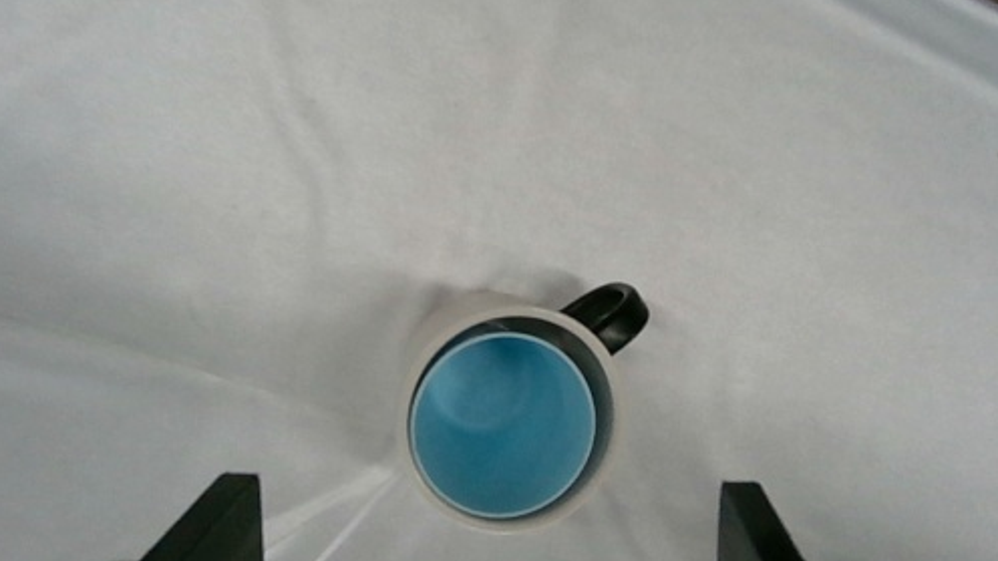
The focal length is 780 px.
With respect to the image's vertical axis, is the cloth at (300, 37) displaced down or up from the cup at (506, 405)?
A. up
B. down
A

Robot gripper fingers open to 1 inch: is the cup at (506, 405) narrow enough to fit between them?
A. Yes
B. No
B

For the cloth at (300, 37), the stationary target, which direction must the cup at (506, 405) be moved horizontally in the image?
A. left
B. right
A

